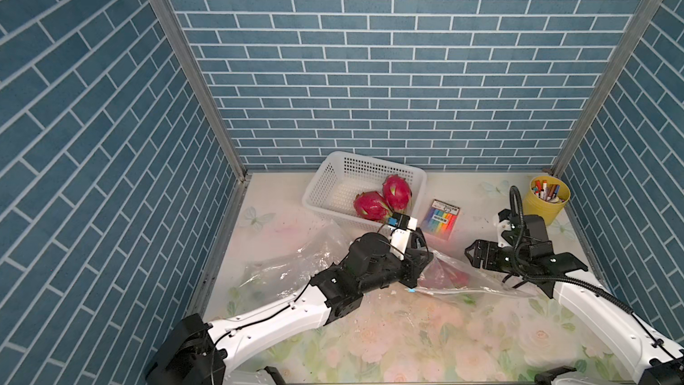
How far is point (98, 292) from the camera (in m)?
0.644
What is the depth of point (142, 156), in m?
0.764
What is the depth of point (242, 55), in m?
0.927
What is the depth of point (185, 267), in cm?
93.3
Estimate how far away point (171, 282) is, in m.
0.863
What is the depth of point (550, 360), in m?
0.837
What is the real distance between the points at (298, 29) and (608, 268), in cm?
112.3
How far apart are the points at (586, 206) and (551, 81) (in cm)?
42.9
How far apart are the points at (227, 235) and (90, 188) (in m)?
0.470
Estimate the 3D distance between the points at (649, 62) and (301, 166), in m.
1.092
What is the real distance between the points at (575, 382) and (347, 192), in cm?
82.7
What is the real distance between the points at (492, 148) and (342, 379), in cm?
87.8
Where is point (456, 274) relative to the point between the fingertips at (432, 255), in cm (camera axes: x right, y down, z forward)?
6.9, 5.6, 6.7
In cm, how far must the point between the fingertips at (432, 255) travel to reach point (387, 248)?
18.9
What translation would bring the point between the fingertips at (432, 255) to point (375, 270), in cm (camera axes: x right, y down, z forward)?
-12.2, 0.3, -14.9
